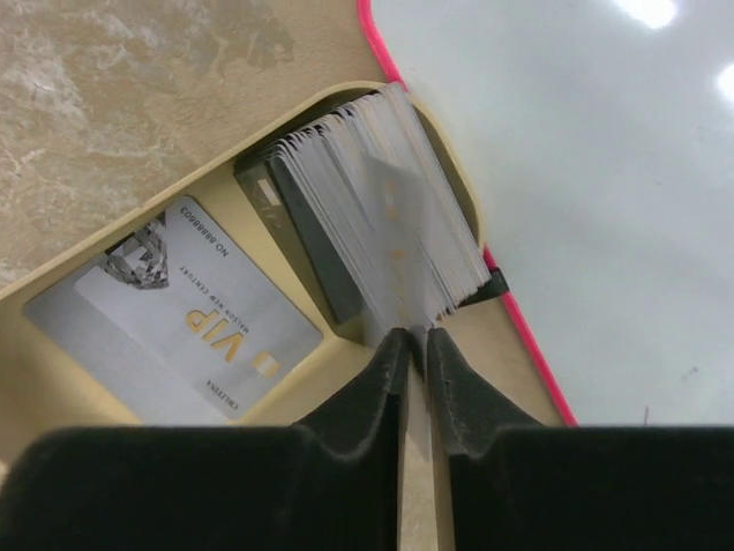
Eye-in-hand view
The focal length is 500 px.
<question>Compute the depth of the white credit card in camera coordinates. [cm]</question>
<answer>Approx. 21.0 centimetres.</answer>
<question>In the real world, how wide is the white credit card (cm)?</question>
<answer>Approx. 8.5 centimetres.</answer>
